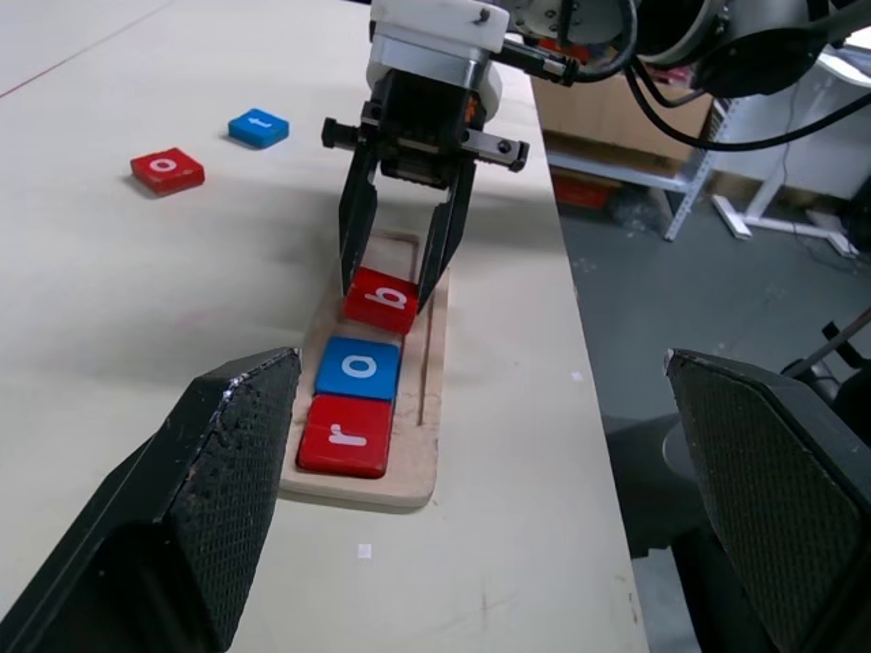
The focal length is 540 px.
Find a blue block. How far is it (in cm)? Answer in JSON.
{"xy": [358, 367], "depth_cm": 23.7}
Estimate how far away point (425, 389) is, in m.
0.244
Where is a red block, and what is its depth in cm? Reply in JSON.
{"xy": [170, 170], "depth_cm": 32.3}
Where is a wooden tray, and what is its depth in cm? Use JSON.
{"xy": [406, 486], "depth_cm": 20.7}
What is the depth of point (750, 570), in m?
0.075
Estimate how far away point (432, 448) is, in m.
0.223
